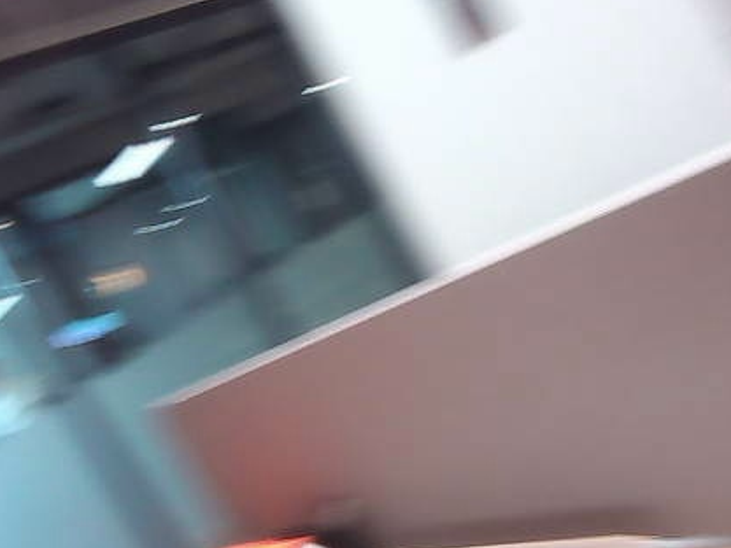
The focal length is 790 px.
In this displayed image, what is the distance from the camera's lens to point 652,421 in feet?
2.303

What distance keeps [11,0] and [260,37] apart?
136.6cm

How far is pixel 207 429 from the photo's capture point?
1201 millimetres

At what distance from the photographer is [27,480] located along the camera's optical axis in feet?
11.939

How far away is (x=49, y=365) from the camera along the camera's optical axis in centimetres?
382.5

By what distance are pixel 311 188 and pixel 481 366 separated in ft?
12.338

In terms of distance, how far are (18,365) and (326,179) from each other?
1883 millimetres

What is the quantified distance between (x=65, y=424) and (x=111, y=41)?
198.5cm

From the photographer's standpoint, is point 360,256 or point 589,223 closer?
point 589,223

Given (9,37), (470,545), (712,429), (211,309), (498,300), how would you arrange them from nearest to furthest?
(712,429)
(498,300)
(470,545)
(9,37)
(211,309)

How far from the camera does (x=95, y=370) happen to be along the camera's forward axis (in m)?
3.892

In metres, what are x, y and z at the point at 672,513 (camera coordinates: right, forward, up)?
(0.283, 0.730, -0.221)

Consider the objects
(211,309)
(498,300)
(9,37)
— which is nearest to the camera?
(498,300)

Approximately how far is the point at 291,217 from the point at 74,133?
1.187m

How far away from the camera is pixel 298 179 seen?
14.712ft

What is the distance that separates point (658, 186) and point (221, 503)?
0.913 m

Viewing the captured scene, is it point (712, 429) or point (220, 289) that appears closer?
point (712, 429)

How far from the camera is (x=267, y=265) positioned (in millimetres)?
4327

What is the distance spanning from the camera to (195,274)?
418.0 cm

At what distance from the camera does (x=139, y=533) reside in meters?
3.754

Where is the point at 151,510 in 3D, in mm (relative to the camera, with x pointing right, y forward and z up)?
(-1028, 3809, -1138)

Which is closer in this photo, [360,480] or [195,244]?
[360,480]

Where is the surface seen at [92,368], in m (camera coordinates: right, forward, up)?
(-1.334, 3.887, -0.463)
